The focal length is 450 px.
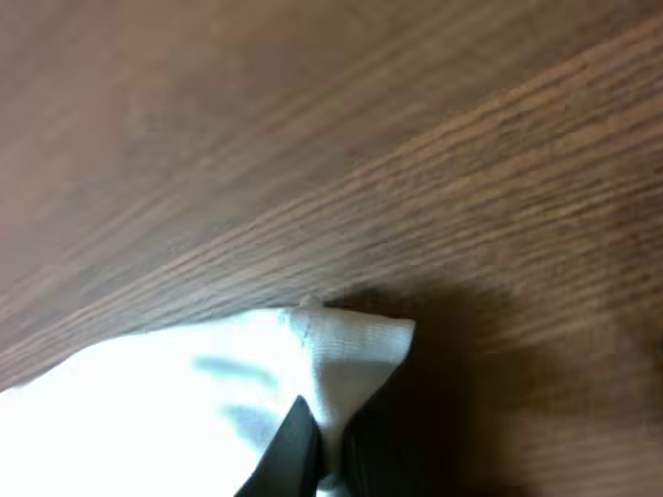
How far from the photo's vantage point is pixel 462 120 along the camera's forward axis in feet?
0.340

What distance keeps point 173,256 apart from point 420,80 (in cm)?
9.3

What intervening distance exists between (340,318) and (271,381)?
3.1 centimetres

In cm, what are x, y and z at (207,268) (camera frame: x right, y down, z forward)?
(-3.8, 0.6, 13.8)

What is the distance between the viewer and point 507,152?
98 millimetres

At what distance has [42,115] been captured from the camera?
0.647ft

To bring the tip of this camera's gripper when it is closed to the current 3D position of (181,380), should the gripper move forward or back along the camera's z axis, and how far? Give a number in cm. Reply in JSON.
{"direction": "forward", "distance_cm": 4.3}

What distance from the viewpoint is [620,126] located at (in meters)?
0.087

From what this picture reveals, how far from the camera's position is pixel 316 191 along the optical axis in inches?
4.79

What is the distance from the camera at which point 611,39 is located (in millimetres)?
90

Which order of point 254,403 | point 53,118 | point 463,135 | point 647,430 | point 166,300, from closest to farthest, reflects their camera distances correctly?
point 647,430 → point 463,135 → point 254,403 → point 166,300 → point 53,118

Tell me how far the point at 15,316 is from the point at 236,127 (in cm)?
13.3

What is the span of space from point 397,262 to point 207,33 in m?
0.103

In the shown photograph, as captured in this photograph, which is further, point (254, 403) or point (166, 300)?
point (166, 300)

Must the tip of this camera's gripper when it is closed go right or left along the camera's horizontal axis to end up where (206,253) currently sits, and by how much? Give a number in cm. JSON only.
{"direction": "left", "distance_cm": 4.0}

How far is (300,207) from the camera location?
124mm

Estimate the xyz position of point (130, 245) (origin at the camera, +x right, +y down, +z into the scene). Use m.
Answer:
(-0.070, -0.001, 0.158)

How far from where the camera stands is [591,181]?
89mm

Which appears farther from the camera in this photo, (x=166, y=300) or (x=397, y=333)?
(x=166, y=300)

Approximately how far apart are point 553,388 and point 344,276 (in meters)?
0.053

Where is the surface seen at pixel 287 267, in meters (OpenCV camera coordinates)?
(-0.012, 0.005, 0.124)

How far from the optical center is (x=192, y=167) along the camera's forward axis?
146 mm

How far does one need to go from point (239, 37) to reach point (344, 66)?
43mm

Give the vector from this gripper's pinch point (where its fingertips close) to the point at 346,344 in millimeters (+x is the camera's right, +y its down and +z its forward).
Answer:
(2, -12, 9)

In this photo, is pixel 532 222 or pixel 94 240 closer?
pixel 532 222

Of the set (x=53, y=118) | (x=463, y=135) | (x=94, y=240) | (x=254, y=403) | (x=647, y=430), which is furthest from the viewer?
(x=53, y=118)

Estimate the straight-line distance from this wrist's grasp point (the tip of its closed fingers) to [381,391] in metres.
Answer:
0.015
